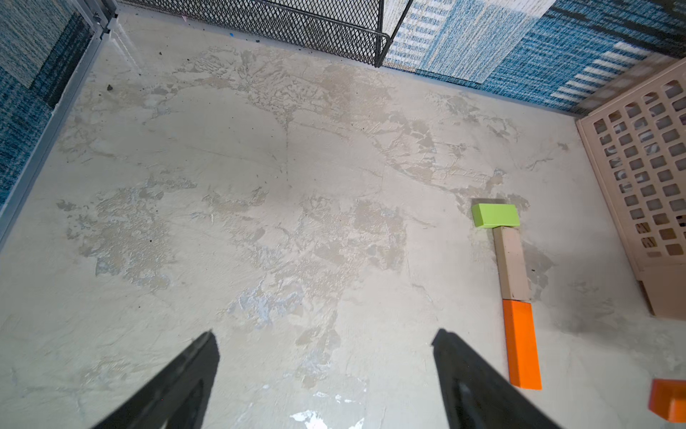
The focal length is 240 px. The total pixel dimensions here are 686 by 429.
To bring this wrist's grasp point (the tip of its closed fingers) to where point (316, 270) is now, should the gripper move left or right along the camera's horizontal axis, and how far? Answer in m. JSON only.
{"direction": "left", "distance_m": 0.024}

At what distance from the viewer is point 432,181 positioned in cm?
34.6

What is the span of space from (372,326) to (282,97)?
0.993 ft

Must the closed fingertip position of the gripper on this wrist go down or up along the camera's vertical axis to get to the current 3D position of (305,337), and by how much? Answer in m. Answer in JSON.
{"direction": "down", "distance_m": 0.077}

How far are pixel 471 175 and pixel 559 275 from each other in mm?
178

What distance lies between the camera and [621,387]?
308 millimetres

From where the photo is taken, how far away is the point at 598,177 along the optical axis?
0.410 m

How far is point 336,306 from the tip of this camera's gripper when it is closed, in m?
0.182

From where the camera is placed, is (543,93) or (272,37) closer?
(272,37)

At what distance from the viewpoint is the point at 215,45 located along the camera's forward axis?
34.3 centimetres

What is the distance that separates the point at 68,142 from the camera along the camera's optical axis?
26.9 cm

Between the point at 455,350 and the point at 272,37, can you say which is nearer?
the point at 455,350

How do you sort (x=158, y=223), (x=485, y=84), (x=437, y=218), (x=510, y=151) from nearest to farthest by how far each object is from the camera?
(x=158, y=223)
(x=437, y=218)
(x=510, y=151)
(x=485, y=84)

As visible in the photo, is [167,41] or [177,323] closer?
[177,323]

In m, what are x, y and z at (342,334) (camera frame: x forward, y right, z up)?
(0.263, 0.007, -0.128)

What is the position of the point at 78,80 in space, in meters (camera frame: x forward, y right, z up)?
(0.293, -0.315, 0.148)

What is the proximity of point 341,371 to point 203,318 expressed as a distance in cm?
15.0

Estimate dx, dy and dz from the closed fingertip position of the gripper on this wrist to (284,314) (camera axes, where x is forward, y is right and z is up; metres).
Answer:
(0.163, -0.056, -0.055)

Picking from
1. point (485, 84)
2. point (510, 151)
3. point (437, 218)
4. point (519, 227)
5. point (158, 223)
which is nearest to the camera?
point (158, 223)

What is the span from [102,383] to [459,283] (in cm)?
38.3

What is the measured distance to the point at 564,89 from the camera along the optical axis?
42.5 cm

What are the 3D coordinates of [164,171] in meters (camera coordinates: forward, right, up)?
(0.278, -0.199, 0.041)

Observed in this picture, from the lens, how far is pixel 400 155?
0.348 meters

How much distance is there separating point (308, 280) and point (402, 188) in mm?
171

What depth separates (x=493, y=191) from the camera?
362mm

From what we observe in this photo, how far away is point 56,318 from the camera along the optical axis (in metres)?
0.221

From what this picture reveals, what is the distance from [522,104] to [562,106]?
3.74 inches
